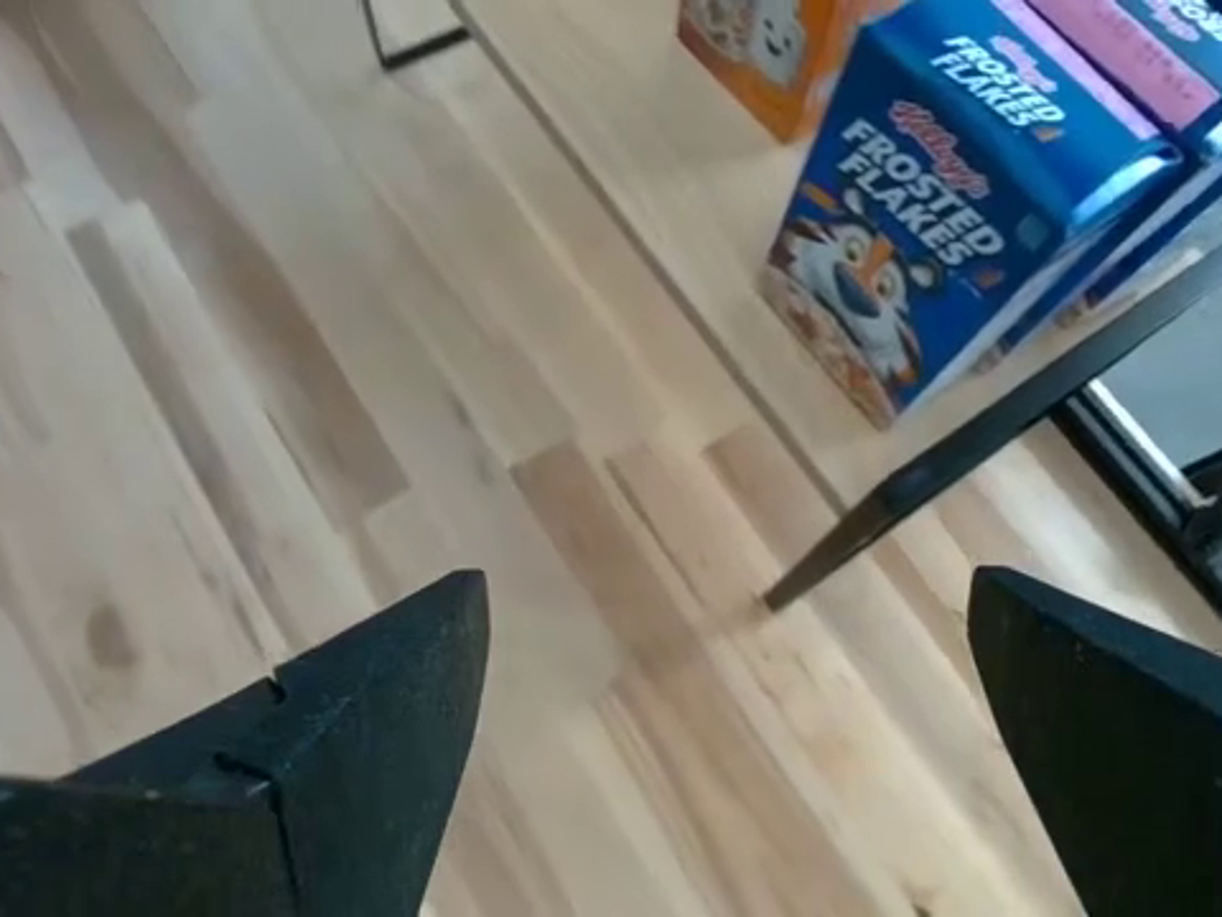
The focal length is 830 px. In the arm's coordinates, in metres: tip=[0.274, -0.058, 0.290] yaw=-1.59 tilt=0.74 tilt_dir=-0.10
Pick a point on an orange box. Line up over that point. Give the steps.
Orange box: at (772, 47)
Spot straight below the gripper: (640, 735)
Error right in the picture ≈ 0.038 m
Error up in the picture ≈ 0.229 m
Picture right, in the arm's axes = (cos(yaw), sin(yaw)) = (cos(-1.59), sin(-1.59)) = (-0.019, -1.000)
Picture up, in the arm's axes = (-sin(yaw), cos(yaw)) = (1.000, -0.019)
Move = error right × picture right + error up × picture up = 0.038 × (-0.019, -1.000) + 0.229 × (1.000, -0.019) = (0.228, -0.042) m
Target = tip + move = (0.274, -0.058) + (0.228, -0.042) = (0.502, -0.100) m
Length of the move = √(0.228² + (-0.042)²) = 0.232 m
Lined up before moving (within 0.02 m)? 0.232 ≥ 0.02, so no
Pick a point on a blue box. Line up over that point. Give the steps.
Blue box: at (986, 156)
Spot straight below the gripper: (640, 735)
Error right in the picture ≈ 0.067 m
Error up in the picture ≈ 0.112 m
Picture right, in the arm's axes = (cos(yaw), sin(yaw)) = (cos(-1.59), sin(-1.59)) = (-0.019, -1.000)
Picture up, in the arm's axes = (-sin(yaw), cos(yaw)) = (1.000, -0.019)
Move = error right × picture right + error up × picture up = 0.067 × (-0.019, -1.000) + 0.112 × (1.000, -0.019) = (0.111, -0.069) m
Target = tip + move = (0.274, -0.058) + (0.111, -0.069) = (0.385, -0.127) m
Length of the move = √(0.111² + (-0.069)²) = 0.131 m
Lined up before moving (within 0.02 m)? 0.131 ≥ 0.02, so no
